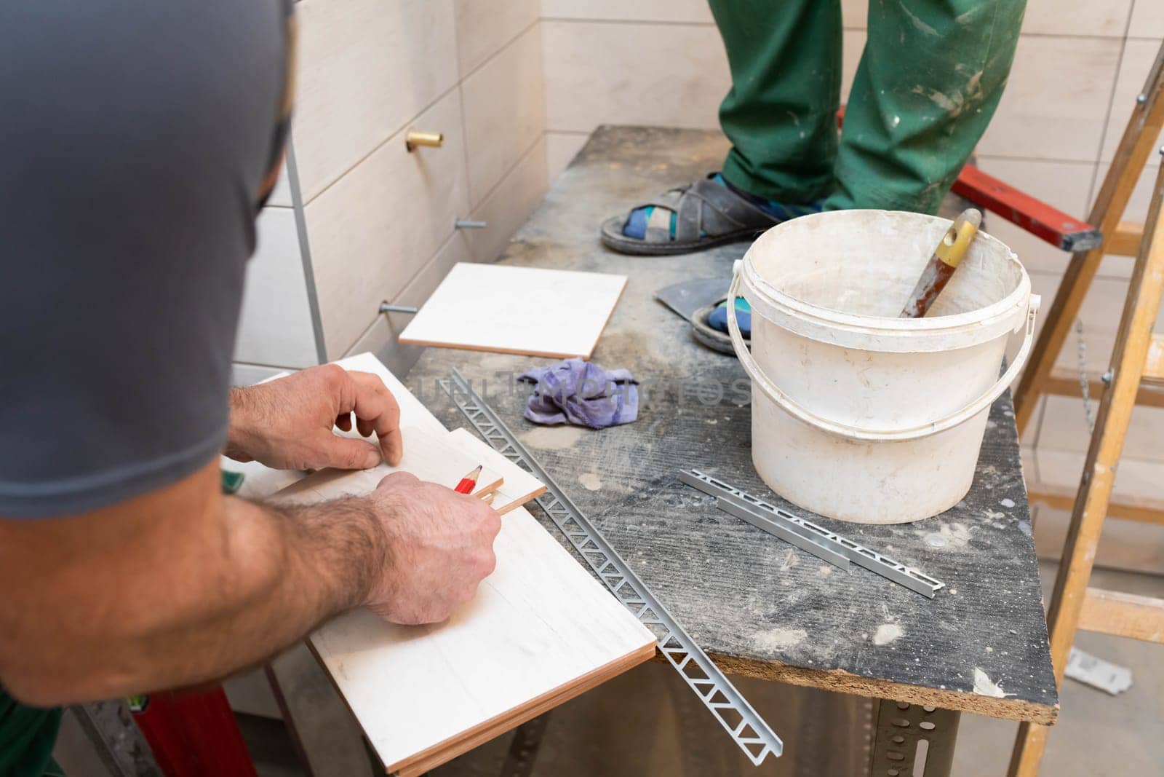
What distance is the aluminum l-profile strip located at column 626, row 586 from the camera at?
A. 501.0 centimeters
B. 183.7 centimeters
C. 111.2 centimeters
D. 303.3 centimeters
C
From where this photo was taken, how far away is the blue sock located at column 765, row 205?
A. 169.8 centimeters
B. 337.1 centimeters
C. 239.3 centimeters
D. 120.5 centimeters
A
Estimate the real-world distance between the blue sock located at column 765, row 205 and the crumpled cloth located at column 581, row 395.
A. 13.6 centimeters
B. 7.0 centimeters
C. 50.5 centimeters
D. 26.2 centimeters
C
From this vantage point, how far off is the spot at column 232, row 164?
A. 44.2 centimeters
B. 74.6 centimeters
B
